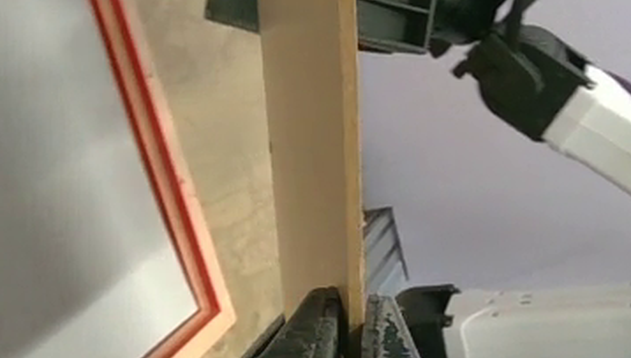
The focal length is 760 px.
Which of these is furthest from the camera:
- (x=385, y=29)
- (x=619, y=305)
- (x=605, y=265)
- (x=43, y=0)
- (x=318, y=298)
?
(x=605, y=265)

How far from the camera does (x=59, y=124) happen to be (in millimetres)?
476

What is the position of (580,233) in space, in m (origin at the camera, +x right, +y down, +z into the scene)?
(0.316, 0.065, 0.871)

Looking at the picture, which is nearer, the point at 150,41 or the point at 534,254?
the point at 150,41

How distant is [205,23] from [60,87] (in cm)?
18.9

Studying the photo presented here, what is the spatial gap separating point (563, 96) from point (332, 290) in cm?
40.1

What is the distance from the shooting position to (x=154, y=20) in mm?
581

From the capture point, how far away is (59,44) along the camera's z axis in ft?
1.601

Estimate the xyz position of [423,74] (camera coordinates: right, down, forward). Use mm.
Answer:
(130, -123, 888)

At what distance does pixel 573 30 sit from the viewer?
0.808 m

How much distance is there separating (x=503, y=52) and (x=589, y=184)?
0.413 meters

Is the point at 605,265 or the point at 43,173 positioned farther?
the point at 605,265

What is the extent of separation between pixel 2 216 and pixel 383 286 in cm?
54.5

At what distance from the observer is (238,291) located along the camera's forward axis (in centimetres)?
62.3

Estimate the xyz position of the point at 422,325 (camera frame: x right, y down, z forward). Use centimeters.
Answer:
(8.9, 12.1, 62.2)

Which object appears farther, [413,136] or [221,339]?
[413,136]

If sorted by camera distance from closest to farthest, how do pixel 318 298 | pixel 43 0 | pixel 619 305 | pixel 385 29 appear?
pixel 318 298, pixel 385 29, pixel 43 0, pixel 619 305

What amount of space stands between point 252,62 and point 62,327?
330mm

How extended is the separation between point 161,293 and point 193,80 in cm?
17.6

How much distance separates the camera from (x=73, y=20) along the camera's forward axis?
1.648 ft

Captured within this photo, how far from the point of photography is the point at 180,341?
0.539 m

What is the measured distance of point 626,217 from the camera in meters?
0.845

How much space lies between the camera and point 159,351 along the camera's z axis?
1.709ft
